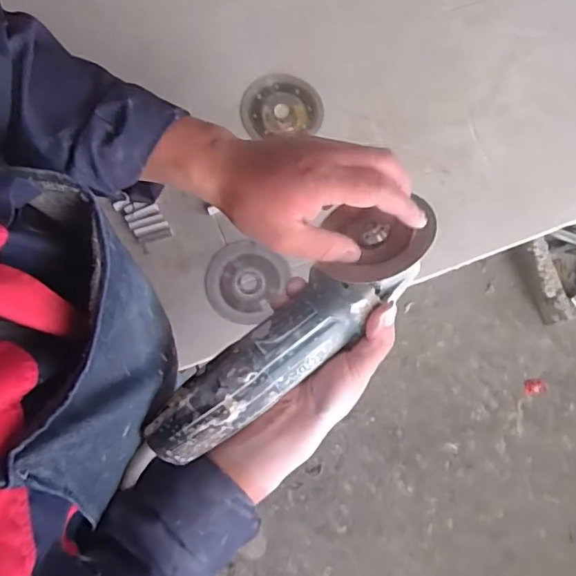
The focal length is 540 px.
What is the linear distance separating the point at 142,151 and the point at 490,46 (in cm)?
51.6

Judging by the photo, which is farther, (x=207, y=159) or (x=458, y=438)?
(x=458, y=438)

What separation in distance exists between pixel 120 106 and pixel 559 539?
1616 mm

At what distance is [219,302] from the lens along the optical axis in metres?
0.622

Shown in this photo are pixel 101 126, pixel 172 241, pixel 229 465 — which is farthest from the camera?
pixel 172 241

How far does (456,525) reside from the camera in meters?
1.474

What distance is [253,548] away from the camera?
1.448m

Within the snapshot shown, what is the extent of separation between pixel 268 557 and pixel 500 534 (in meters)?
0.616

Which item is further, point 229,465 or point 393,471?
point 393,471

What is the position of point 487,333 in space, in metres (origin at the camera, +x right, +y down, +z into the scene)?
(0.553, 0.127, 1.509)

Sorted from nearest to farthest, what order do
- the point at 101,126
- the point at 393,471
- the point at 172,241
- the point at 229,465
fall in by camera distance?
the point at 101,126
the point at 229,465
the point at 172,241
the point at 393,471

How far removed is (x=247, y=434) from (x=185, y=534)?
0.089 m

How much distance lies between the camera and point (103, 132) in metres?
0.399

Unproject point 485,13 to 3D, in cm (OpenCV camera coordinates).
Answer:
(25.8, -35.8, 70.8)

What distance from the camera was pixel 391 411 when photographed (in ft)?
5.170

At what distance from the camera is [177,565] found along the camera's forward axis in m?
0.417

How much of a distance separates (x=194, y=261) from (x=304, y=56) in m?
0.306

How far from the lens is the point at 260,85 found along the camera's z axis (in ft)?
2.227

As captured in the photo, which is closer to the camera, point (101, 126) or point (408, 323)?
point (101, 126)

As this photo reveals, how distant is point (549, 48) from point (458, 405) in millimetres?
1027

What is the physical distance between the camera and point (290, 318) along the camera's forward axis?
438 mm

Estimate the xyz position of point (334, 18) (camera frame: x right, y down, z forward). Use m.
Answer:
(0.060, -0.348, 0.704)

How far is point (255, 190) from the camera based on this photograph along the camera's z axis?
1.269 feet
